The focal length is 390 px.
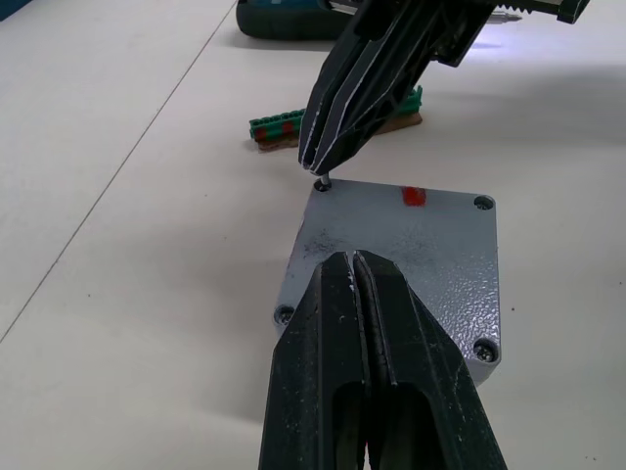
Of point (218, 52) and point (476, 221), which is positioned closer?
point (476, 221)

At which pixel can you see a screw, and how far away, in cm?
(323, 183), 14.3 cm

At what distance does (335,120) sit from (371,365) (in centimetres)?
10.2

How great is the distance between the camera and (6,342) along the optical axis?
0.181m

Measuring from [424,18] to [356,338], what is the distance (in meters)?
0.121

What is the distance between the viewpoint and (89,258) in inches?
8.08

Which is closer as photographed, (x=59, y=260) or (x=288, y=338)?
(x=288, y=338)

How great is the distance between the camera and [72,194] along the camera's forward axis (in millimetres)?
239

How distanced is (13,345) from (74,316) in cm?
3.0

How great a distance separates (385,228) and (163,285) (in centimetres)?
11.4

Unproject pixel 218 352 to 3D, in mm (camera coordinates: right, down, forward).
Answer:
(-40, 49, 161)

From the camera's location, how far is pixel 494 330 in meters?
0.117

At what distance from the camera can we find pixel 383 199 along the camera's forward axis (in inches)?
5.64

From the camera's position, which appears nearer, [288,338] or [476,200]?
[288,338]

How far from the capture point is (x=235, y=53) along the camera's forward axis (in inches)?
12.56

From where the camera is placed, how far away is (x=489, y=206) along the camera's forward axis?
14.2cm

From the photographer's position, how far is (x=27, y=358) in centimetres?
17.3

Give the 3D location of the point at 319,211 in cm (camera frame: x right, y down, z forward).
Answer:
(0.2, -0.9, 14.0)
